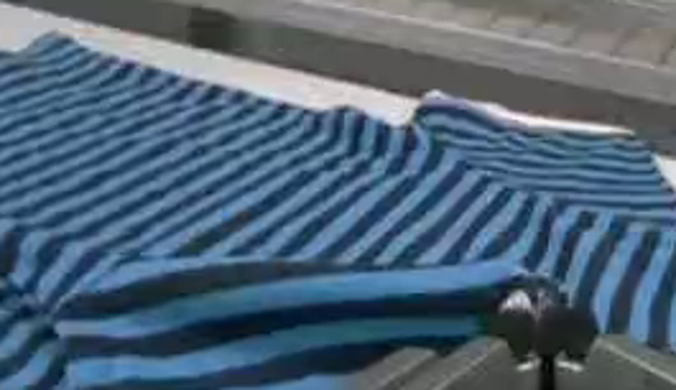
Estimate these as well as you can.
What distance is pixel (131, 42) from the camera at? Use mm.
680

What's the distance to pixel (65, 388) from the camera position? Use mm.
285

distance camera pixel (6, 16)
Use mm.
720

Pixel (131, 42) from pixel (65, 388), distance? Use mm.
439

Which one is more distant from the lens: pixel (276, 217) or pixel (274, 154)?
pixel (274, 154)

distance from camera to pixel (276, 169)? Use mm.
457

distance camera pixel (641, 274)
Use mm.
352

